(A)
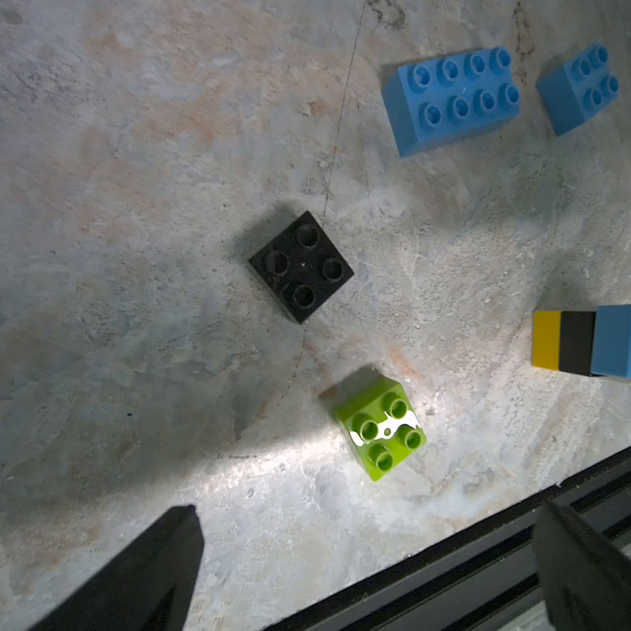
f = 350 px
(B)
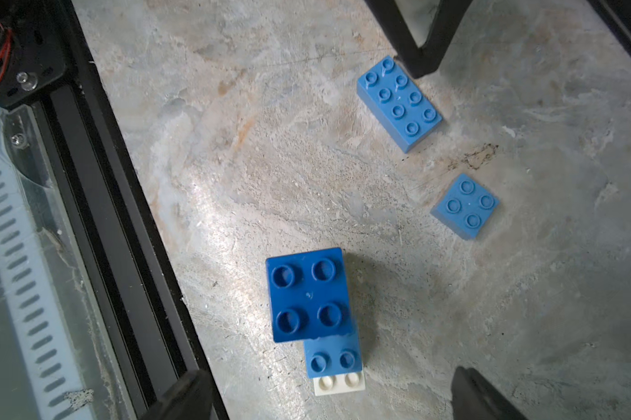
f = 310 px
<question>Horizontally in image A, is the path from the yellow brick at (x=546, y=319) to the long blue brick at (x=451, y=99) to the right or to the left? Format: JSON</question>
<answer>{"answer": "left"}</answer>
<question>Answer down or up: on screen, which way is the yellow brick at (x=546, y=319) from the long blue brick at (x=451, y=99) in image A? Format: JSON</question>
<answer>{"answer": "down"}</answer>
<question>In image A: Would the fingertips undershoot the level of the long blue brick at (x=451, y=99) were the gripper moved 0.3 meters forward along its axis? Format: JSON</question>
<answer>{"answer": false}</answer>
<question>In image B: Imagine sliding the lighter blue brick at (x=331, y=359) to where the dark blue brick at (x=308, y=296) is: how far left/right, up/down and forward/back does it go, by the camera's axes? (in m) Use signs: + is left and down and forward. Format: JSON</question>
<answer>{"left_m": 0.010, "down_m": -0.047, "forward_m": -0.050}</answer>
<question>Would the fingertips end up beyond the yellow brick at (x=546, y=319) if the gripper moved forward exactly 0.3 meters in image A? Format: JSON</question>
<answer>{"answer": true}</answer>
